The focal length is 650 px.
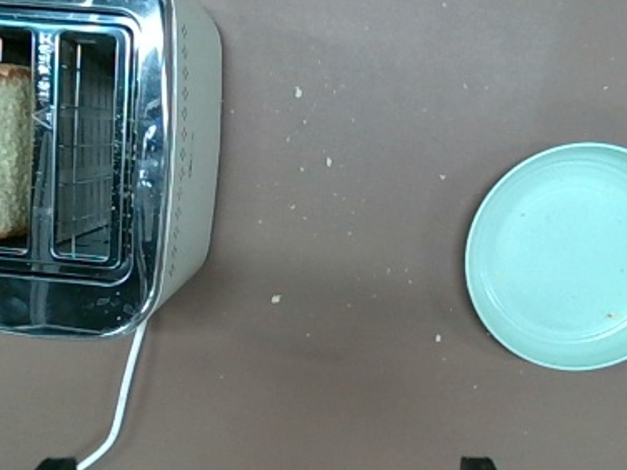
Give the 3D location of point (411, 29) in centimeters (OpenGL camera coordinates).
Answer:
(8.3, 17.5, -54.5)

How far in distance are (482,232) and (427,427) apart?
0.19 meters

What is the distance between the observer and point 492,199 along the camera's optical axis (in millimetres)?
552

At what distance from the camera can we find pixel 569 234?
56.0cm

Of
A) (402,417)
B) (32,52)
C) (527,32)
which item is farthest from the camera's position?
(402,417)

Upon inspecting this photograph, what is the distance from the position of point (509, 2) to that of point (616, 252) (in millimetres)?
234

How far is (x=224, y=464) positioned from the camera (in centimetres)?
61.2

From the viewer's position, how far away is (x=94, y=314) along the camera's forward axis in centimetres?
40.6

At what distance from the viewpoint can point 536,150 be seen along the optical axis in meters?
0.56

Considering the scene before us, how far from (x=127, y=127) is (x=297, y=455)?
1.195 feet

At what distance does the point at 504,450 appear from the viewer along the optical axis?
60.0 centimetres

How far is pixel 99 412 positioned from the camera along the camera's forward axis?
0.61 metres

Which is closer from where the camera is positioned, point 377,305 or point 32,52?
point 32,52

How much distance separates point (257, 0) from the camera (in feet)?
1.79

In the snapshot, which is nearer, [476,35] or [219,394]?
[476,35]

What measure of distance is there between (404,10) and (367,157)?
12.7 centimetres

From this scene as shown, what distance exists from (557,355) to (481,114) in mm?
224

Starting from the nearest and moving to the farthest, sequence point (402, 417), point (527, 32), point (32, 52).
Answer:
point (32, 52) < point (527, 32) < point (402, 417)

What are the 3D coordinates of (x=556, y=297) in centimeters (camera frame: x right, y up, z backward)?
(21.4, -5.5, -56.9)

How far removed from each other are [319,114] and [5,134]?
26.2cm

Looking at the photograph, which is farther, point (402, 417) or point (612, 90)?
point (402, 417)

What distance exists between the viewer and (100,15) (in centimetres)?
37.5

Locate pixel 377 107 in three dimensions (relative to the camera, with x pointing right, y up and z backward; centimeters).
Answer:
(5.5, 11.0, -55.6)
